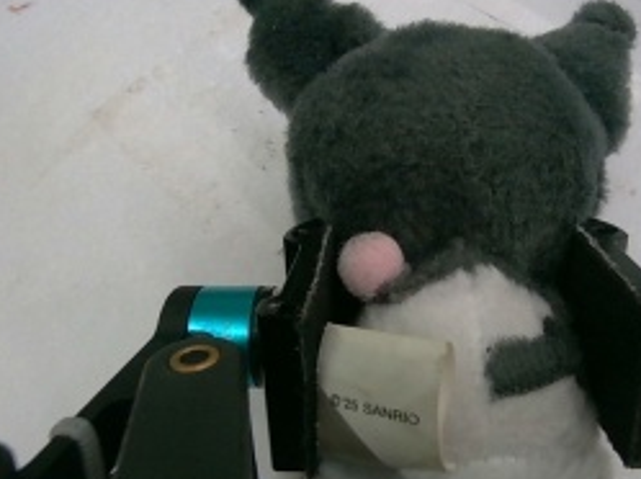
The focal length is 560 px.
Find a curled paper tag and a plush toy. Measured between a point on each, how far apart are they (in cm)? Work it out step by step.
Curled paper tag: at (384, 372), depth ≈ 6.8 cm
Plush toy: at (456, 122), depth ≈ 7.3 cm
Gap across the image ≈ 3.3 cm
Depth gap = 7.3 - 6.8 = 0.5 cm
Distance = sqrt(gap across the image^2 + depth gap^2) = sqrt(3.3^2 + 0.5^2) = 3.3 cm
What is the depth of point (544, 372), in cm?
7.3
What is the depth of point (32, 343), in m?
0.158
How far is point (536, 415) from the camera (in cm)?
7.1
